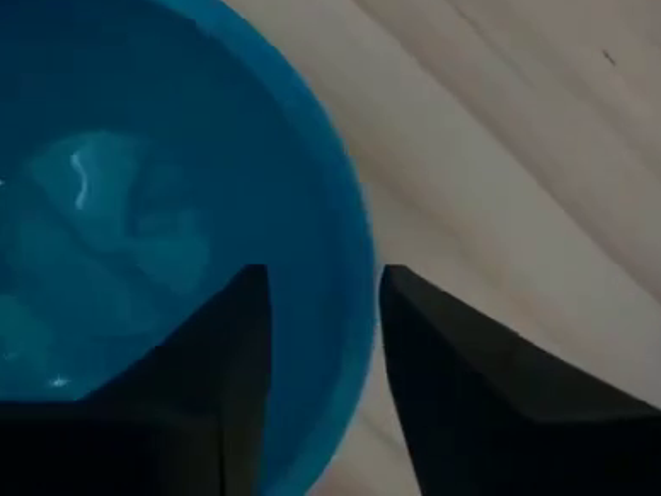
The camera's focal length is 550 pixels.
Prompt: What is the two-direction offset between the gripper axis and the blue bowl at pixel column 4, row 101, in cm? A rough figure will do.
Response: left 8 cm and up 3 cm

Prompt: Question for the scene: gripper goes 3 cm ahead in its facing direction — is the blue bowl still beyond it? Return a boolean.
Response: true

